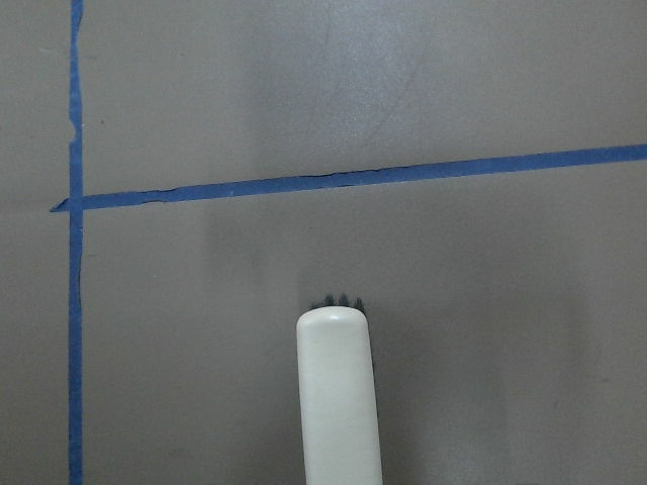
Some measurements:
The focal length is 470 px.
(1) Give the depth of the point at [177, 285] relative to the camera. Measure in centimetres. Tell me briefly.
Solution: 31.6 centimeters.
(2) Give the depth of the point at [105, 448] relative to the camera. Measure in centimetres. Tell me briefly.
Solution: 31.0 centimeters.
(3) Give the depth of the point at [577, 44] relative to the camera. Measure in centimetres. Tell me briefly.
Solution: 30.4 centimeters.
(4) Give the depth of the point at [238, 163] relative to the camera. Measure in centimetres. Tell me briefly.
Solution: 32.0 centimeters.
(5) Give the depth of the point at [331, 303] relative to the camera. Measure in centimetres. Tell me briefly.
Solution: 30.4 centimeters.
(6) Give the depth of the point at [273, 414] relative to the camera. Measure in centimetres. Tell me briefly.
Solution: 30.1 centimeters.
(7) how far between the point at [273, 414] and the point at [577, 44]
Measure in centimetres. Tell me briefly.
Solution: Estimated: 31.1 centimeters.
